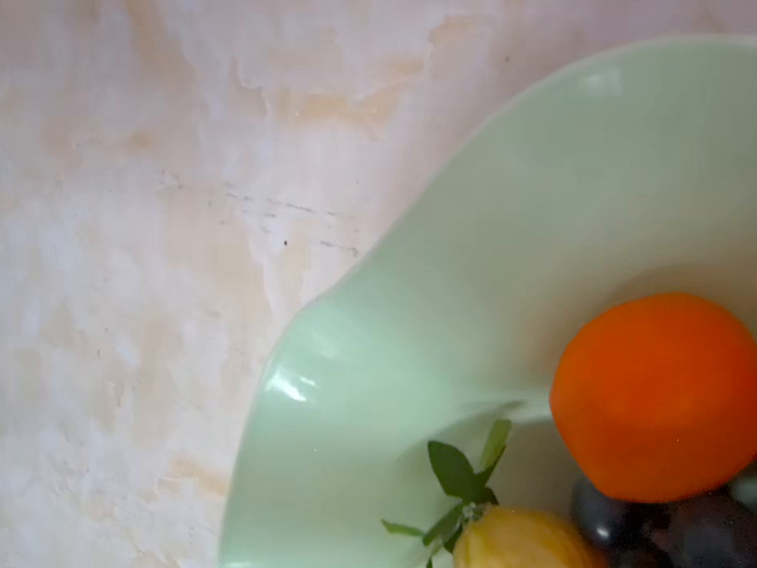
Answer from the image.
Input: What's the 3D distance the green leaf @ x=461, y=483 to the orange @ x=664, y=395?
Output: 2 in
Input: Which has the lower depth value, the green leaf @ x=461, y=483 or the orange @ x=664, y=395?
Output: The orange
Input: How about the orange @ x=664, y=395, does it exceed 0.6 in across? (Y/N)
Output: Y
